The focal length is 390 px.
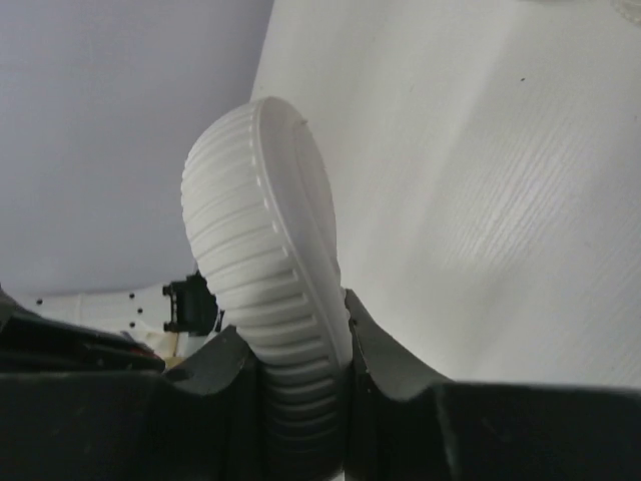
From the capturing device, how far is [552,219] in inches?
10.53

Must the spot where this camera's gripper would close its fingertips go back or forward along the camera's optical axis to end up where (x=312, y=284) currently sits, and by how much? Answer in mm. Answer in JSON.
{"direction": "back", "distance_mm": 61}

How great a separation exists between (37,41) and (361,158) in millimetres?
487

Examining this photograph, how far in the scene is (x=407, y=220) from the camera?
0.38 meters

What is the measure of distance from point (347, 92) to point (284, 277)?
1.349 ft

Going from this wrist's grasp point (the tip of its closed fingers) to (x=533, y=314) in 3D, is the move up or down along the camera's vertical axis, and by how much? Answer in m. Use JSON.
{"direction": "down", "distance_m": 0.030}

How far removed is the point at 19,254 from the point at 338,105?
628 millimetres

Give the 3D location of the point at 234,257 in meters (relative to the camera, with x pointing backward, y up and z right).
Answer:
(-0.089, -0.003, -0.019)

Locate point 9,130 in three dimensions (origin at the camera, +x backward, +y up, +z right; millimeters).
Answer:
(-583, 170, -467)

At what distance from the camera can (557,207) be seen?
265 mm

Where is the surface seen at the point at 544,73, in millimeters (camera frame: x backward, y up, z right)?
(-271, 119, 157)

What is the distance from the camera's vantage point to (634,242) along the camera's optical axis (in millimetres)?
230

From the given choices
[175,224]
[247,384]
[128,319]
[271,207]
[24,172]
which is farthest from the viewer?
[175,224]

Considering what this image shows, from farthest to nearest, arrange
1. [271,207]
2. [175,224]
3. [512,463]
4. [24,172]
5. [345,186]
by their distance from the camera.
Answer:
[175,224], [24,172], [345,186], [271,207], [512,463]

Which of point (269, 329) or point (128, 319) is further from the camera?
point (128, 319)

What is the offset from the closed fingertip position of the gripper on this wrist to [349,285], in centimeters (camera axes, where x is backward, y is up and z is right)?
(-30.2, -2.7, 3.6)

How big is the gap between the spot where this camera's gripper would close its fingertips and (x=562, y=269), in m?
0.20

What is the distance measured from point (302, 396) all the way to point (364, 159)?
1.200ft

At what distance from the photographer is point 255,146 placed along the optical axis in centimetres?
8.9

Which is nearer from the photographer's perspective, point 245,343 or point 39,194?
point 245,343

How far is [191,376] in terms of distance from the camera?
70 mm

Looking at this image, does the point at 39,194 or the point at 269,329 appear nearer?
the point at 269,329

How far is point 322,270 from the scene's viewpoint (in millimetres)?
91

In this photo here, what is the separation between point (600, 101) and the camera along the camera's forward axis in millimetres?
244

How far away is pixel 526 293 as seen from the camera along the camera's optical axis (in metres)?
0.28

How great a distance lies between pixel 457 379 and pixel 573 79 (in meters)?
0.24

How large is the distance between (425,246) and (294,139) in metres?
0.28
